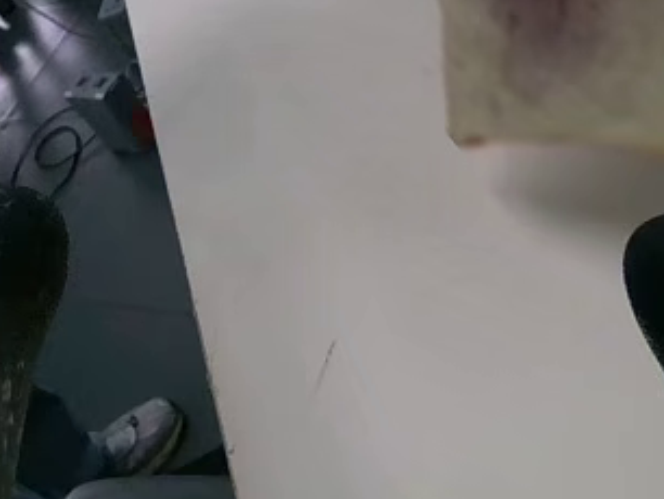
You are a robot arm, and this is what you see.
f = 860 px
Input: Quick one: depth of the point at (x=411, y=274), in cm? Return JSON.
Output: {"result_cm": 31.3}
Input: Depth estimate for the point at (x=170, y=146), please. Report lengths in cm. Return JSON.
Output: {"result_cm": 41.9}
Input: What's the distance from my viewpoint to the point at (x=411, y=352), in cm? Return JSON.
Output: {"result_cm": 29.5}
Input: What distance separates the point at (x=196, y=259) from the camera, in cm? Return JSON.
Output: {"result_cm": 36.4}
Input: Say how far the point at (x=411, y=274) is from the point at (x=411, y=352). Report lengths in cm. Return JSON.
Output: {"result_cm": 3.1}
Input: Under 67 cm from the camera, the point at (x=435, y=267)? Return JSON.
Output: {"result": true}
